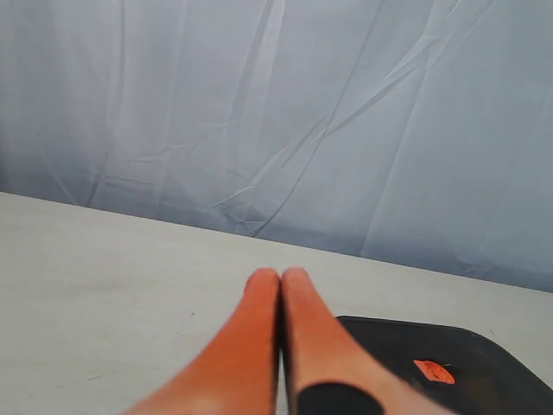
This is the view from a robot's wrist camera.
Prompt: Which is the far one, the spot at <114, 325> or the spot at <489, 125>? Return JSON.
Response: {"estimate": "spot at <489, 125>"}

Prompt: Which is the far one, the spot at <74, 227> or the spot at <207, 234>? Return JSON.
Response: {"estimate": "spot at <207, 234>"}

Prompt: What is the distance between the spot at <114, 325> and the spot at <143, 96>, measured point to point? I need it in centimetres. Roughly is fine. Return JSON.
Response: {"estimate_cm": 40}

Prompt: How far apart, point to point, are the spot at <209, 76> and the spot at <207, 234>? I need it in centimetres. Roughly is fine. Return JSON.
Response: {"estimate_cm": 26}

Prompt: If I'm looking through this camera, how far away is the spot at <127, 103>? I need it in centimetres. Roughly is fine. Return JSON.
Response: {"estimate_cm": 71}

